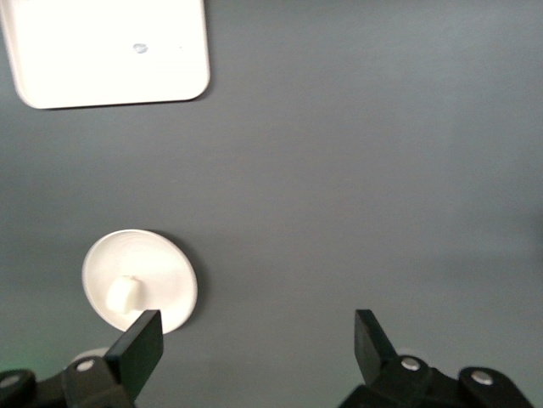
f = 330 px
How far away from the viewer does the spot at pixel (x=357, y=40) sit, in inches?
19 in.

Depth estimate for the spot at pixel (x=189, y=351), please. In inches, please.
24 in.

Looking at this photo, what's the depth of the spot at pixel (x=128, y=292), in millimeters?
544 mm.

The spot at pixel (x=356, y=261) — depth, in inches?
22 in.

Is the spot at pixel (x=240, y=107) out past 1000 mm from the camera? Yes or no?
No.

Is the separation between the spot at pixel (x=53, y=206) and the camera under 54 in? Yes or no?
Yes.

